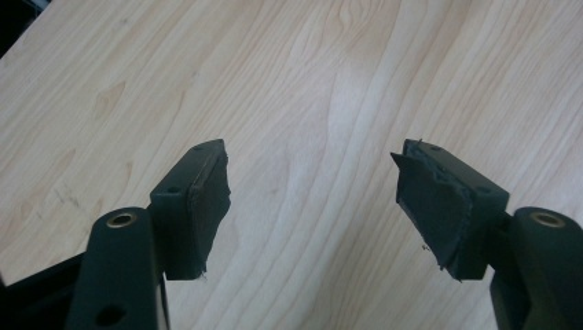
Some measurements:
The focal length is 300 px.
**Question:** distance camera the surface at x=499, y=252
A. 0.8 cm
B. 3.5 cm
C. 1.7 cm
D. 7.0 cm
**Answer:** D

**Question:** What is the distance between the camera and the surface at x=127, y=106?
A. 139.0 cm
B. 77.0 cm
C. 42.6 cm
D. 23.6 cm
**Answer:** D

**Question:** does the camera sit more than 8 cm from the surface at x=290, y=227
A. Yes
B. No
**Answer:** A

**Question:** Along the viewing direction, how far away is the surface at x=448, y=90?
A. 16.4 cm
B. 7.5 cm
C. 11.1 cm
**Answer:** A

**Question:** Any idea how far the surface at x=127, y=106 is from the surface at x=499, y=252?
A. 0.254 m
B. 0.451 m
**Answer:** A

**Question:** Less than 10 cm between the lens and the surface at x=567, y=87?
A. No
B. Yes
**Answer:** A

